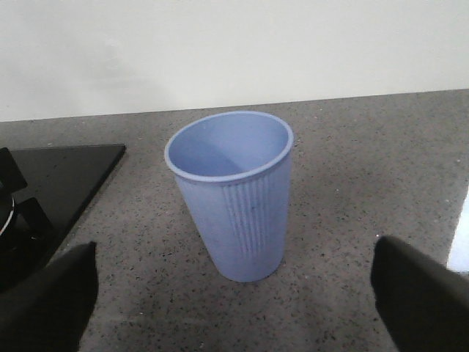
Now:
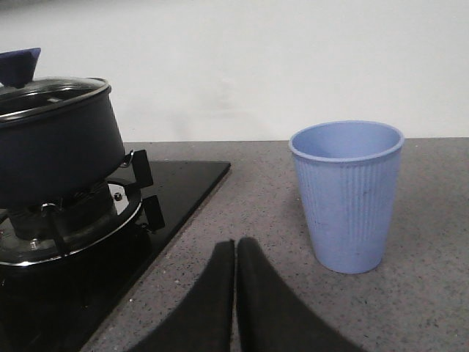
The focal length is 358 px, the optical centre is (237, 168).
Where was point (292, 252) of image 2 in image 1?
[190, 260]
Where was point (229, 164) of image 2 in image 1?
[123, 147]
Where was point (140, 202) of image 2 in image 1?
[12, 210]
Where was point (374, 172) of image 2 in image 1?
[259, 187]
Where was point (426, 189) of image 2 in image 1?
[328, 164]
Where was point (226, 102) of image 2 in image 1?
[114, 69]
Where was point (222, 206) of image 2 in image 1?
[114, 204]
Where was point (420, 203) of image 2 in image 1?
[322, 182]
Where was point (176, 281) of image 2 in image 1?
hidden
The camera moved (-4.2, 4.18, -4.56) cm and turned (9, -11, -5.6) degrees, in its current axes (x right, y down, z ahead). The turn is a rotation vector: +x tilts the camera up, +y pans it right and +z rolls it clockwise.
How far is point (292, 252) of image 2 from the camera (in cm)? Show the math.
Match in image 1: (190, 260)
Lens distortion: small
Without the rotation = (190, 260) rotated by (-9, 11, 5.6) degrees = (246, 320)
Disparity in y = 320 - 252 = 68 px
Pixels from centre = 320 - 168 = 152 px
Depth = (focal length * move down - pixels from centre * move ahead) / disparity = (358 * 4.18 - 152 * (-4.56)) / 68 = (1496.44 - (-693.12)) / 68 = 2189.56 / 68 = 32.2 cm
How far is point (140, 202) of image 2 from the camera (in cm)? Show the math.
Match in image 1: (12, 210)
Lens distortion: small
Without the rotation = (12, 210) rotated by (-9, 11, 5.6) degrees = (89, 244)
Disparity in x = 89 - 140 = -51 px
Pixels from centre = 89 - 237 = -148 px
Depth = (focal length * move right - pixels from centre * move ahead) / disparity = (358 * (-4.2) - (-148) * (-4.56)) / (-51) = (-1503.6 - 674.88) / (-51) = -2178.48 / (-51) = 42.7 cm
